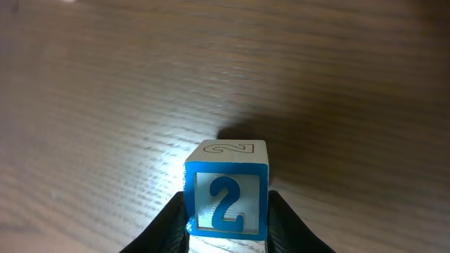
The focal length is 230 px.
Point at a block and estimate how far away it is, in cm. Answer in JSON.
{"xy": [226, 186], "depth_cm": 7.8}
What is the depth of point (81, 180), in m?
0.141
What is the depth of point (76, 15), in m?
0.126
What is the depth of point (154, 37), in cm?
11.6
